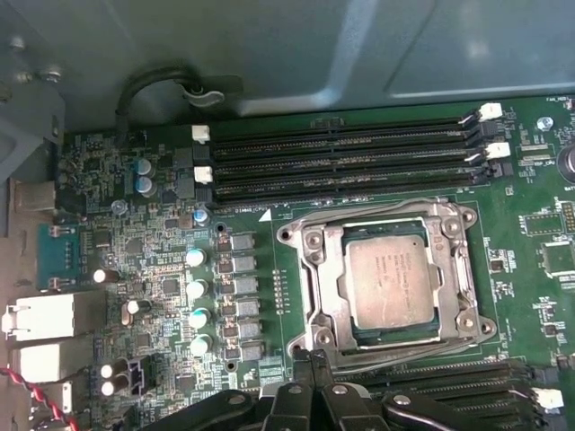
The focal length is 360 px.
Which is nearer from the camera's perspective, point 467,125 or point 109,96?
point 109,96

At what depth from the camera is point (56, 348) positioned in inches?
5.55

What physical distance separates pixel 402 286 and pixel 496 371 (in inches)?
2.38

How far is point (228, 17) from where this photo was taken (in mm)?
121

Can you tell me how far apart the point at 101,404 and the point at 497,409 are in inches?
7.26

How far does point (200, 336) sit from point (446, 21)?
166mm

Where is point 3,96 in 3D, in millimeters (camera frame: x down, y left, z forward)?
(-39, 91, 113)

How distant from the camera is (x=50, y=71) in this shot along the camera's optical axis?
13.0 cm

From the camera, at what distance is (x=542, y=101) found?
0.194 m

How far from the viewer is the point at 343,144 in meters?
0.184

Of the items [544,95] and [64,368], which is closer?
[64,368]

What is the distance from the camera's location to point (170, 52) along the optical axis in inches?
5.34

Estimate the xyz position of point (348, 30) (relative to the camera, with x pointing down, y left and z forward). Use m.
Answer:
(-0.071, -0.023, 0.132)

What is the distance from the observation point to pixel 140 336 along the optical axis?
168 mm

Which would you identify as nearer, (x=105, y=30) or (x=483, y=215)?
(x=105, y=30)

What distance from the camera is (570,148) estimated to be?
0.608 ft

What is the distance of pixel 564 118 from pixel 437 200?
0.091 m
